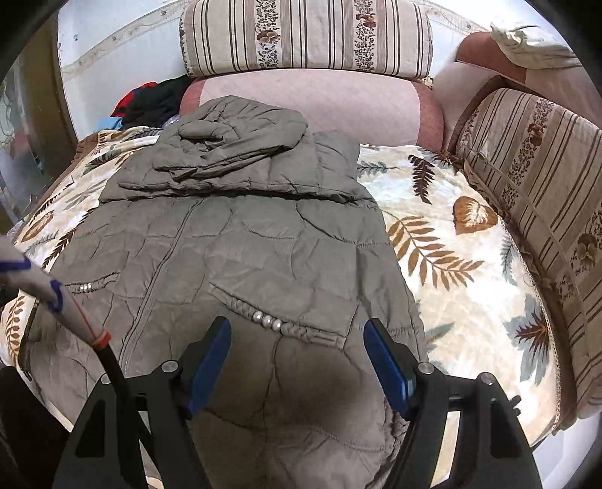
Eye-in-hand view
Input: Which sits in front relative to the camera, the spot at pixel (406, 305) or the olive-grey quilted jacket at (244, 245)?
(1) the olive-grey quilted jacket at (244, 245)
(2) the spot at pixel (406, 305)
Output: 2
Input: Which is the more faraway one, the leaf-patterned blanket at (451, 263) or the spot at pixel (283, 105)?
(1) the spot at pixel (283, 105)
(2) the leaf-patterned blanket at (451, 263)
Output: 1
Input: What distance is the spot at pixel (224, 404) from the camera at?
(1) 7.6 cm
(2) 14.6 cm
(3) 2.1 cm
(4) 4.0 cm
Output: 2
